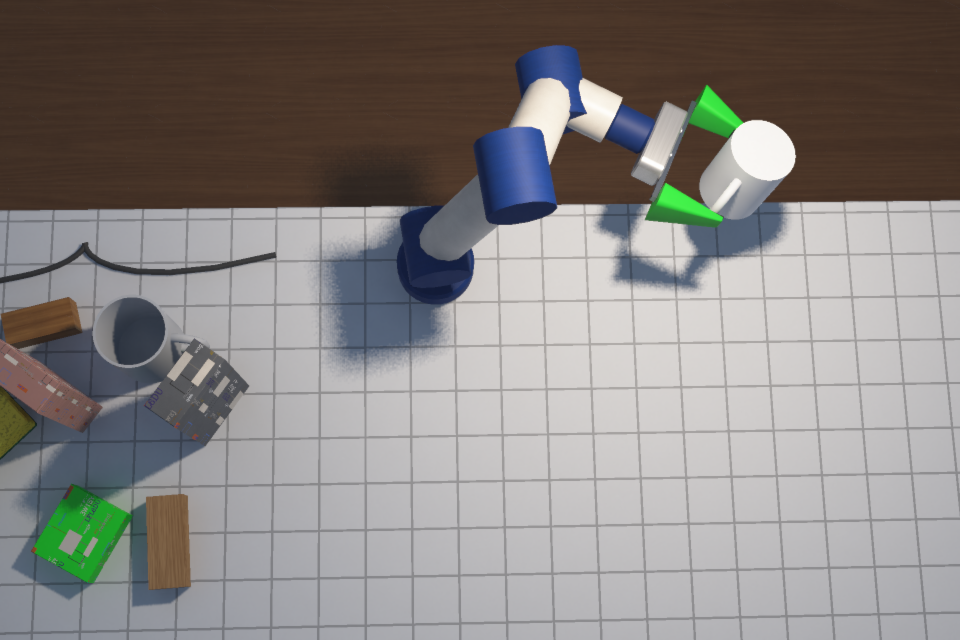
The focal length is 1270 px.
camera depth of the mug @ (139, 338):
1.48 m
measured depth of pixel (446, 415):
1.48 m
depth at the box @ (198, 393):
1.30 m
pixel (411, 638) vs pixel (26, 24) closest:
pixel (411, 638)
